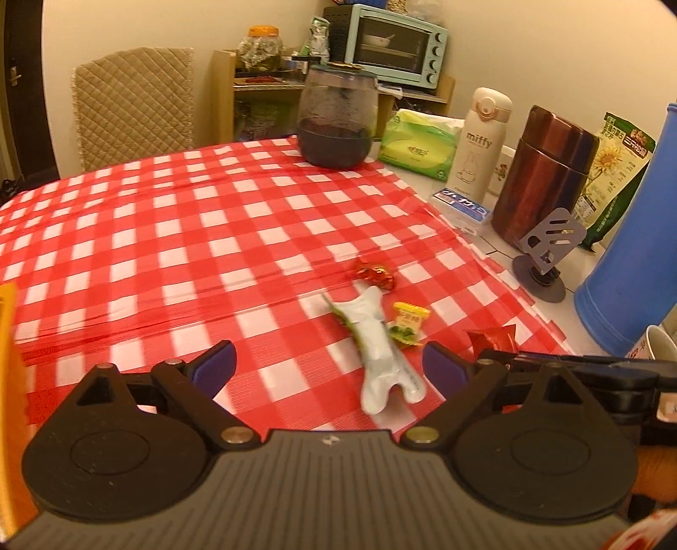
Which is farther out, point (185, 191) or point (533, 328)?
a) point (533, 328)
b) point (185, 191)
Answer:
b
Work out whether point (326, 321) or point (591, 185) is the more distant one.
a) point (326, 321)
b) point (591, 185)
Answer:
b
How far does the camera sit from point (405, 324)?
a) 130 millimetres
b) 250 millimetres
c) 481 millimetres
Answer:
b
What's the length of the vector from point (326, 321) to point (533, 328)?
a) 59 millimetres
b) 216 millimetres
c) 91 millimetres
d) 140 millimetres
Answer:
b
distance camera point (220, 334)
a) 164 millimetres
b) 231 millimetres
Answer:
b
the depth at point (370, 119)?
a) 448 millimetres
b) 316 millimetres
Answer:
a
